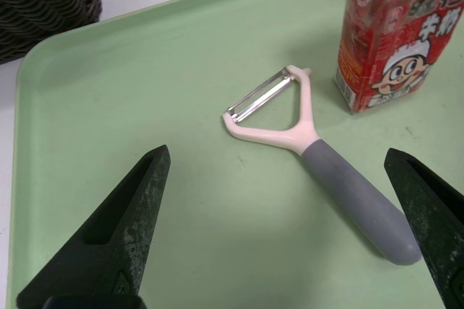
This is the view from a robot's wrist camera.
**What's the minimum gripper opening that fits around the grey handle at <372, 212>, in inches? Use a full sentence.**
The width across the grey handle at <372, 212> works out to 0.9 in.

